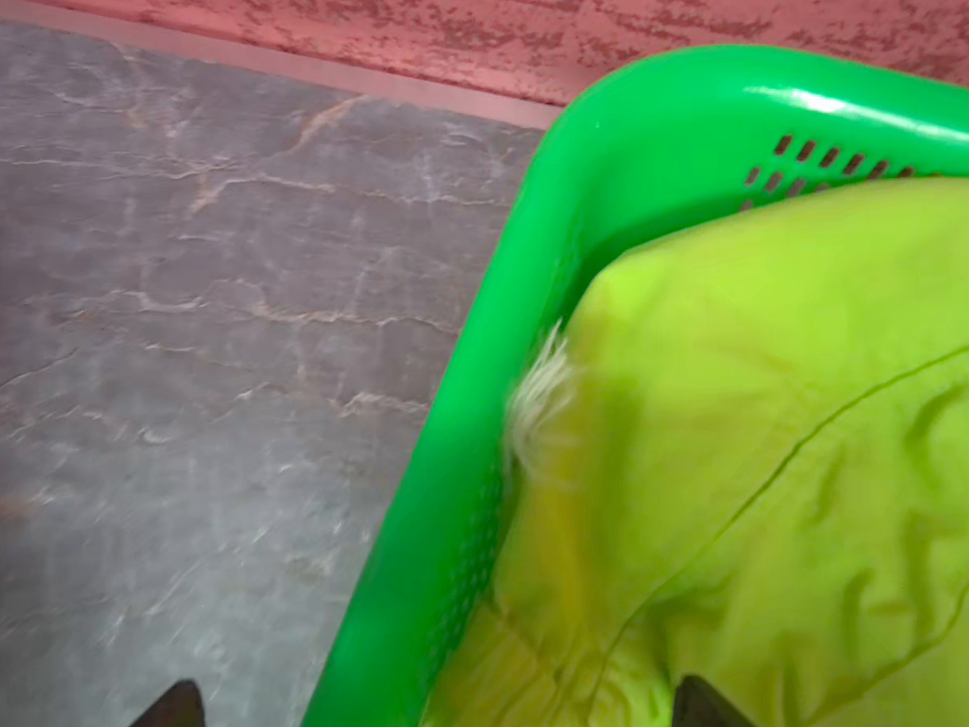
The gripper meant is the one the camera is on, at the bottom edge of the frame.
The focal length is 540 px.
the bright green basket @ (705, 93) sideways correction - Right 3.5 inches.
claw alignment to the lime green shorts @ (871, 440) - Right 5.5 inches, up 0.2 inches.
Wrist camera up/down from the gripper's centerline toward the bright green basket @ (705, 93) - Up.
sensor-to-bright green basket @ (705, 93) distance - 6.7 inches.
